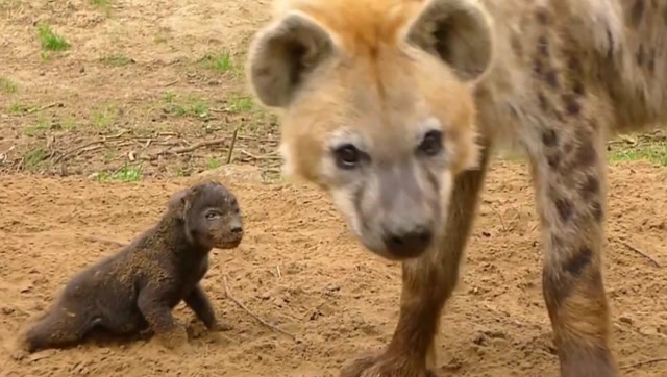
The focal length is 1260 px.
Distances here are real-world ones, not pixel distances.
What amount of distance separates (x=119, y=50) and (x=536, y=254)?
5813 millimetres

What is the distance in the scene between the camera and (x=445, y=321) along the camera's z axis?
4625 millimetres

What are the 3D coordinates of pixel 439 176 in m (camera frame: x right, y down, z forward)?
(0.27, -0.03, 3.27)

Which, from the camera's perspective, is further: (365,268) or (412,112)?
(365,268)

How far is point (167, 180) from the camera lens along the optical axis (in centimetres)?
634

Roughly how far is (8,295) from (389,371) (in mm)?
1523

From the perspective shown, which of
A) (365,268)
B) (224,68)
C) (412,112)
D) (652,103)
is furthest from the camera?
(224,68)

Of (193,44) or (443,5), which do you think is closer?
(443,5)

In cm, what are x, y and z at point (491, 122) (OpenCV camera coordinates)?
(47, -20, 374)

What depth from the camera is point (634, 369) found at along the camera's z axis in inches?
165

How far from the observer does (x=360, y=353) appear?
4328 mm

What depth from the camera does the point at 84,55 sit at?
10.1 meters

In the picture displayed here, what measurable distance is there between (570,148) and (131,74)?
641cm

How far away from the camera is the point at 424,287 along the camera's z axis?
4262 millimetres

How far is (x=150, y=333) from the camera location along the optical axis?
4402mm

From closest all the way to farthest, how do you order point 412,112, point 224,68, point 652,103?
point 412,112 < point 652,103 < point 224,68

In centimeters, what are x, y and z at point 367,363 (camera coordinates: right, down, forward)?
(11, 59, 421)

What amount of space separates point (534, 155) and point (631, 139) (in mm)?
3998

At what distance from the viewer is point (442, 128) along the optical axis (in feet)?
10.6

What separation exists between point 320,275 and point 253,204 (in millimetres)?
922

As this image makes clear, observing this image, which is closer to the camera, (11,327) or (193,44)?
(11,327)

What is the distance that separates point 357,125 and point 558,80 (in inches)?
30.9

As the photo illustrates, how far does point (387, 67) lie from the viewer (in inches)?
127
